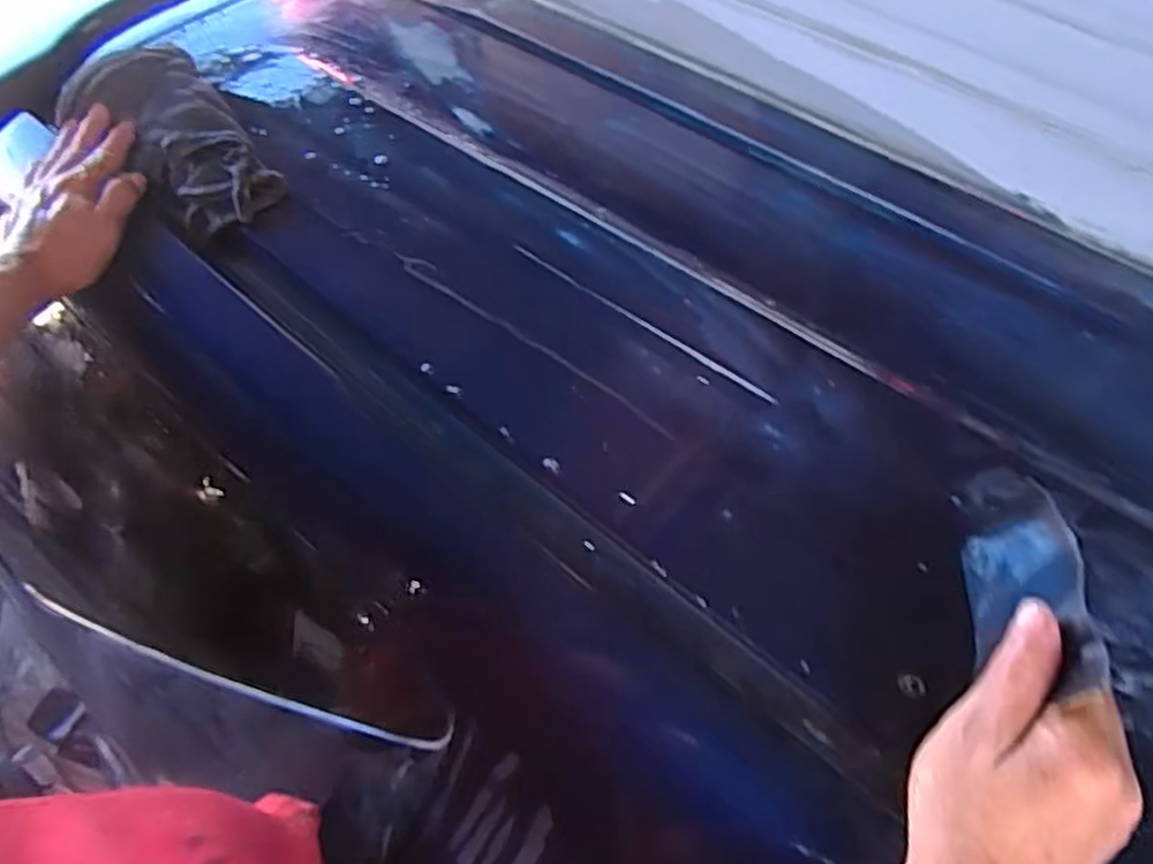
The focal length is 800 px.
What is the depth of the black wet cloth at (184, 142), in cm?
67.2
